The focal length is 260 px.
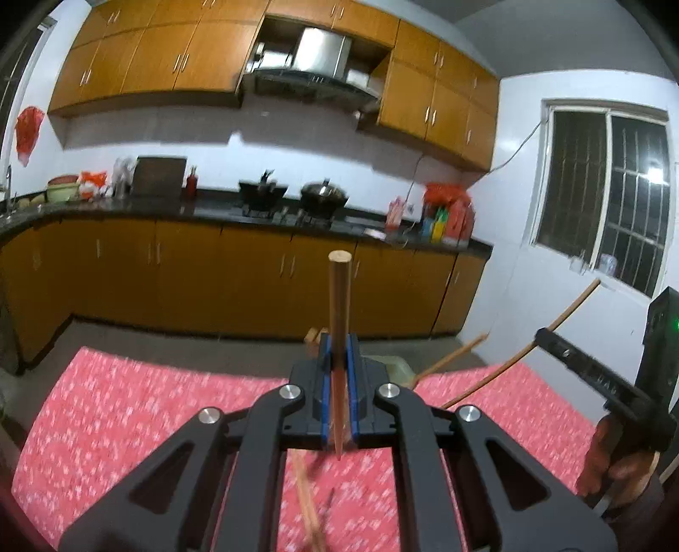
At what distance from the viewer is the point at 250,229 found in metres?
1.286

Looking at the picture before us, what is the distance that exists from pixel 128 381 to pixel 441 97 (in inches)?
87.75

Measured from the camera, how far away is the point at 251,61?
1212 millimetres

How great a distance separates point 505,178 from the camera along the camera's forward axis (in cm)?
170.6

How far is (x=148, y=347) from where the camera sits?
1.189 meters

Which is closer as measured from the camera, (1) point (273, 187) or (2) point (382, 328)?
(1) point (273, 187)

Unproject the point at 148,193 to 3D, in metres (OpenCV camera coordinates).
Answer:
(-1.338, -0.589, 1.412)

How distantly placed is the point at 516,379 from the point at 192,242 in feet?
4.940

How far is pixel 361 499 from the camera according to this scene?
0.260m

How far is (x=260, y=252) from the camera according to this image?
1347 millimetres

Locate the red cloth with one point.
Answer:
[127, 407]

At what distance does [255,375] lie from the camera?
50.12 inches

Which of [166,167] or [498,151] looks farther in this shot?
[498,151]

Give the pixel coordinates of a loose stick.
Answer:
[312, 513]

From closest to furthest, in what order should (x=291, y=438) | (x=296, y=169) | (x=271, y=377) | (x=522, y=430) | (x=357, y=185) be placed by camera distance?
(x=291, y=438)
(x=522, y=430)
(x=271, y=377)
(x=296, y=169)
(x=357, y=185)

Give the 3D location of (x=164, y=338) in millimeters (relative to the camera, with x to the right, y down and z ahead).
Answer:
(-1069, 379, 1316)

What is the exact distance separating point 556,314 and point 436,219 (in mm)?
1264

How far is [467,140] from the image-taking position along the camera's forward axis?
1681 millimetres

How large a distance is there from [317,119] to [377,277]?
1233mm
